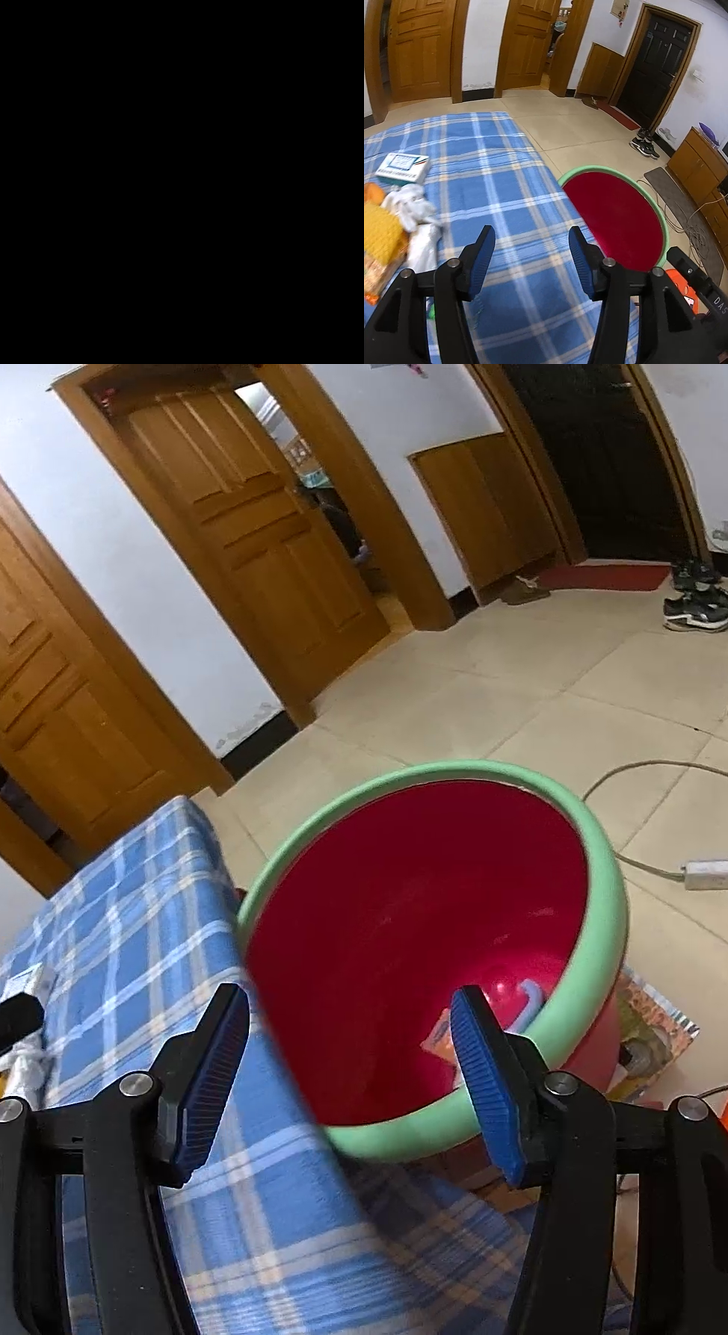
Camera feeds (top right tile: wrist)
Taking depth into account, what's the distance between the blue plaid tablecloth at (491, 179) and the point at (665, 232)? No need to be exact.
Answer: Around 32 centimeters.
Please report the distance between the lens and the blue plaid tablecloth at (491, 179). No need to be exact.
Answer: Somewhere near 24 centimeters.
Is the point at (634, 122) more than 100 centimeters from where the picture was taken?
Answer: Yes
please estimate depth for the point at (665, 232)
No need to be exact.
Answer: Somewhere near 26 centimeters.
